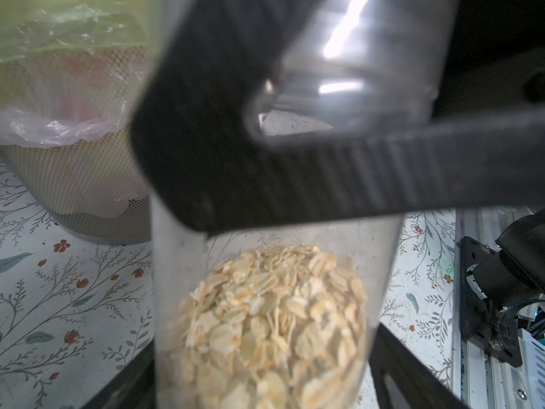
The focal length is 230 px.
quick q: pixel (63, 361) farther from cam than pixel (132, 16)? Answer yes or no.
yes
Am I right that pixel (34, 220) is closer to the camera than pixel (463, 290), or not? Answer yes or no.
yes
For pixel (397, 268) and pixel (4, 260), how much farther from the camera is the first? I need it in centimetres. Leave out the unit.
10.4
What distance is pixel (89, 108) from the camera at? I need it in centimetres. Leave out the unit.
16.5
